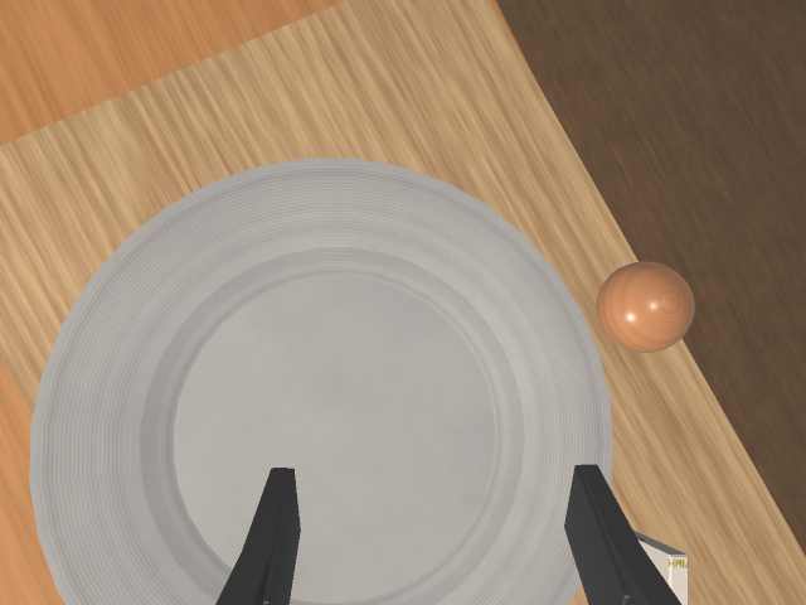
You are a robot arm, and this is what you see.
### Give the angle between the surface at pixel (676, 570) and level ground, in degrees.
3°.

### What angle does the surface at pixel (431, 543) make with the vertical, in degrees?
90°.

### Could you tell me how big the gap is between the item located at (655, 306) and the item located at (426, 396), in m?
0.006 m.

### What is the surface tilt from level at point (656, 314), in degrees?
22°.

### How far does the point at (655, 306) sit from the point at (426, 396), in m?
0.109 m.

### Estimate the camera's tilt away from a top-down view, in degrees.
11°.

